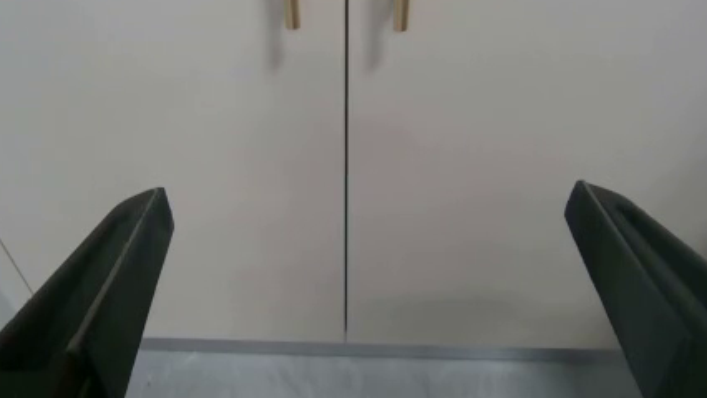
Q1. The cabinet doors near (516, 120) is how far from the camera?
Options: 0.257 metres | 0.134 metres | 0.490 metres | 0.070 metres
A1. 0.490 metres

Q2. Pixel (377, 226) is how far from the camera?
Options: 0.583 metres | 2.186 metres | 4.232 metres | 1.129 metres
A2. 0.583 metres

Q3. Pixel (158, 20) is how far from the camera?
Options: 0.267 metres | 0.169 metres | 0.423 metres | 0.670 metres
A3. 0.423 metres

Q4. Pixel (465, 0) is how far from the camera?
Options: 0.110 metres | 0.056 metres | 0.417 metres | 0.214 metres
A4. 0.417 metres

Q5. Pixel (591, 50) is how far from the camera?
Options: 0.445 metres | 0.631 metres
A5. 0.445 metres

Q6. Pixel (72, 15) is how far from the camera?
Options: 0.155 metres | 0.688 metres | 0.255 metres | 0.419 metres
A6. 0.419 metres

